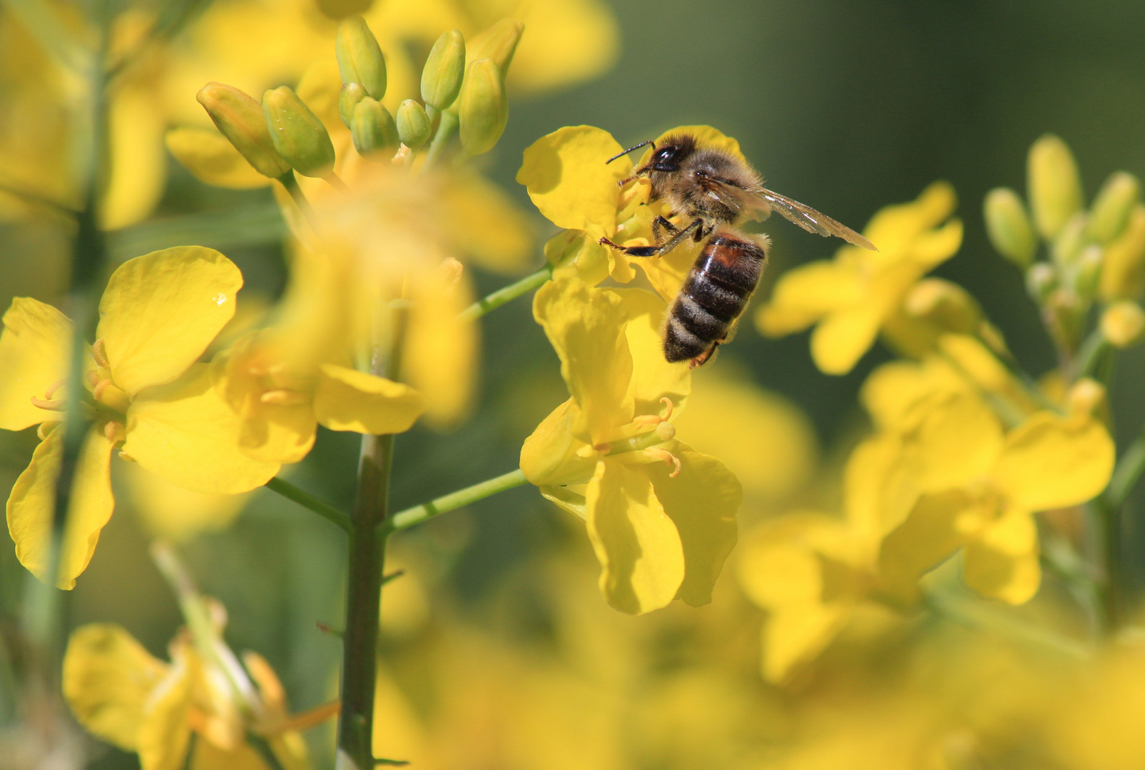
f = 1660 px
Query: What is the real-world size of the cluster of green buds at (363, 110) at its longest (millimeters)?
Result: 16mm end to end.
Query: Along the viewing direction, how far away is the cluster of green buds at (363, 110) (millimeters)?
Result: It's about 91mm away.
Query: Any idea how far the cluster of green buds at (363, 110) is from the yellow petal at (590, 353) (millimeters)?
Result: ~18mm
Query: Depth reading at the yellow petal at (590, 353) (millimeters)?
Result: 90mm.
